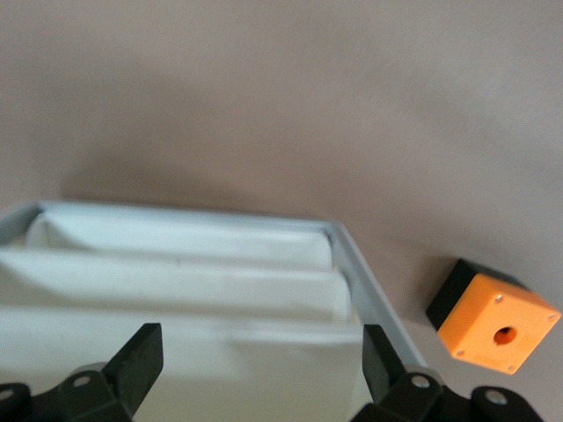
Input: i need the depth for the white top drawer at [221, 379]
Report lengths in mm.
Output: Approximately 186 mm.
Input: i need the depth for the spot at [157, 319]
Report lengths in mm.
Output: Approximately 179 mm.
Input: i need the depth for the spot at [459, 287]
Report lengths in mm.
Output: Approximately 339 mm.
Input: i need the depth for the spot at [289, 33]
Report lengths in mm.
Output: Approximately 270 mm.
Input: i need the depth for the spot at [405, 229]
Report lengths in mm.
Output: Approximately 339 mm.
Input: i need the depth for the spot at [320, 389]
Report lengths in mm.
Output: Approximately 191 mm.
